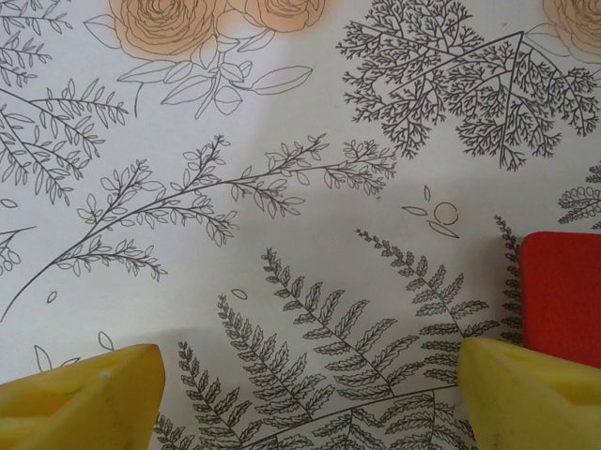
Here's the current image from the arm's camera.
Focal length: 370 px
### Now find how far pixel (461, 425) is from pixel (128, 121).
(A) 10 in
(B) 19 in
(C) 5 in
C

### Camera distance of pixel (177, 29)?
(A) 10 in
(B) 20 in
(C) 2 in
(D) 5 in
D

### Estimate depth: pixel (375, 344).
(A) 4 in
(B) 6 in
A

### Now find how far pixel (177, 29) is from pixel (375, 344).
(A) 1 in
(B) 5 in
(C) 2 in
B

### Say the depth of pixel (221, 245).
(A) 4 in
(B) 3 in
A

